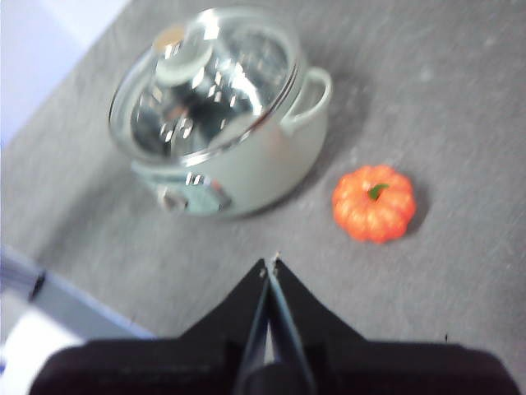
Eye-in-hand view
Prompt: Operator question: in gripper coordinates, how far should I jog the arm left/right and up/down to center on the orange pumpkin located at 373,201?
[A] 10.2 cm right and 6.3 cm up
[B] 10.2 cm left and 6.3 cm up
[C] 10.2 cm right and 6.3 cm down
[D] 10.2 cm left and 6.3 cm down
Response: C

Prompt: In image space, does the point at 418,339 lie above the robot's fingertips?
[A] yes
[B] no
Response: B

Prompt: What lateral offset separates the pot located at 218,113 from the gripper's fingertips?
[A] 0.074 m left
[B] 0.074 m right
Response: A

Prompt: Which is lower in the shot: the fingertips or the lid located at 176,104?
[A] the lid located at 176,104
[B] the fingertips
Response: B

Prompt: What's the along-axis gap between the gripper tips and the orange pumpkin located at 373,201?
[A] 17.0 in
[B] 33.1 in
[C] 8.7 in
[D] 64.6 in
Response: C

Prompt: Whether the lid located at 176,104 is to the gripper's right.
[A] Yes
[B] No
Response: B

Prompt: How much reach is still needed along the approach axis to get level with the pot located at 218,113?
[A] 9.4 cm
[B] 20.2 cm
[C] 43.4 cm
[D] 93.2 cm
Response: C

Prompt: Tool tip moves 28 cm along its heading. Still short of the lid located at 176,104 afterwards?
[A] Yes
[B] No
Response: A

